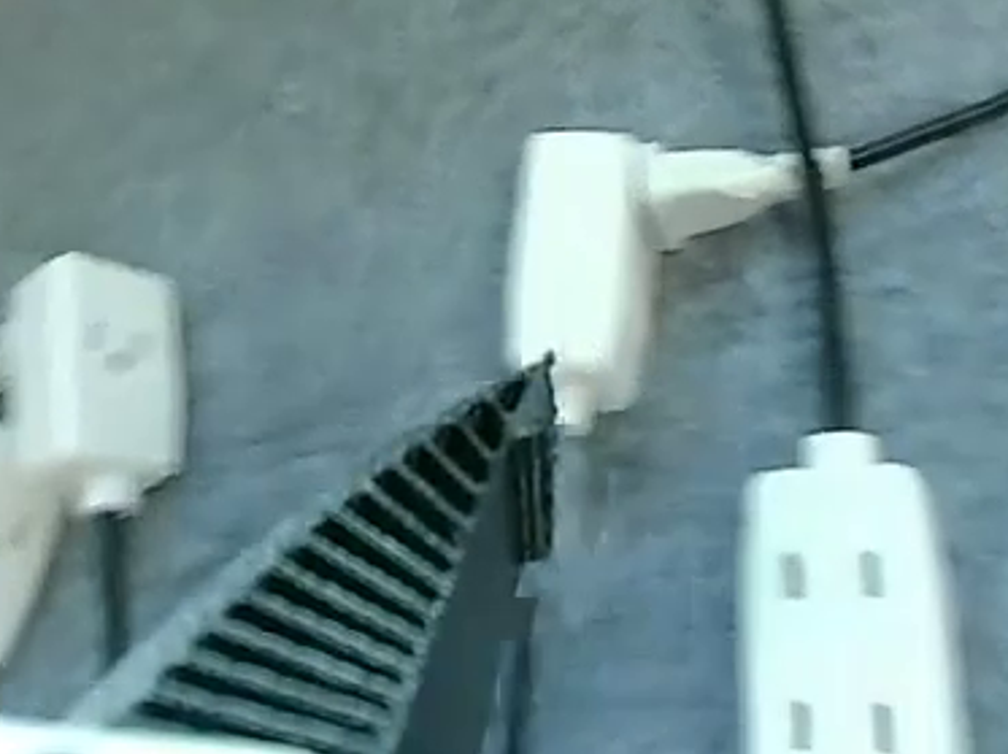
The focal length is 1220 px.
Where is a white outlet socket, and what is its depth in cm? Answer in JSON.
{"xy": [839, 631], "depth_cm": 20.0}
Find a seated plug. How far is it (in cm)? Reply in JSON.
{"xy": [731, 187], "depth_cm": 26.5}
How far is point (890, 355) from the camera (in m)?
0.241
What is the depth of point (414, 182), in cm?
31.6
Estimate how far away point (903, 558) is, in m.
0.204
